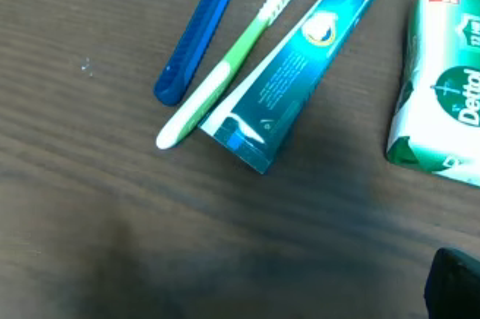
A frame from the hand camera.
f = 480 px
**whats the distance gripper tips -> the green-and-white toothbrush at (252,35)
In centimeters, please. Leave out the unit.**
15.4

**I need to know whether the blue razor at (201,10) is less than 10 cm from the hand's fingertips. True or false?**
false

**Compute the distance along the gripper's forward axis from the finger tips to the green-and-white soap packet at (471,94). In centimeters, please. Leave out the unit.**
10.0

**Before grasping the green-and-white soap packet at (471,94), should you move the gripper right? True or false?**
true

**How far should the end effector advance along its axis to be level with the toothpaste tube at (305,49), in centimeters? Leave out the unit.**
13.2

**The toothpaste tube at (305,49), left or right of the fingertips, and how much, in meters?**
right: 0.052

